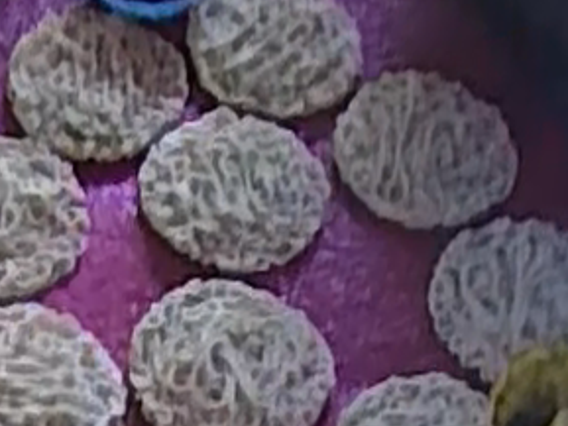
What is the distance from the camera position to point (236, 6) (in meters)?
0.67

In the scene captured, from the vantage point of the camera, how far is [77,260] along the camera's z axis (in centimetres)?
60.9

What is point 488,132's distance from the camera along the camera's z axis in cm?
64.9

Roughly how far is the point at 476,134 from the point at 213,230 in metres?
0.12

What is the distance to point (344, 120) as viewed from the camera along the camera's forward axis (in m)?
0.65

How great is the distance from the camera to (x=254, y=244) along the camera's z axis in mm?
619

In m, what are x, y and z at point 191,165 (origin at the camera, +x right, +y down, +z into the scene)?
(-0.039, -0.020, 0.630)

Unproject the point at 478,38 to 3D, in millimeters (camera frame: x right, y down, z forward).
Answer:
(93, -84, 723)

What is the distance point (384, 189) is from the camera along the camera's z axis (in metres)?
0.63

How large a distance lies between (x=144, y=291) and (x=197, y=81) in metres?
0.12

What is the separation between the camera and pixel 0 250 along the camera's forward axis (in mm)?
604

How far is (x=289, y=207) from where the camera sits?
2.061 feet

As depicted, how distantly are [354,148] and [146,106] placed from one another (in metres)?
0.09

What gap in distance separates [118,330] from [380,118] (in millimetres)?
150

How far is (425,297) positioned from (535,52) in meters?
0.17

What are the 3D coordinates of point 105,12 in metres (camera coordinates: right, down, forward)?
(-0.079, -0.089, 0.659)

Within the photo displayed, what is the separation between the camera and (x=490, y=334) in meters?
0.61
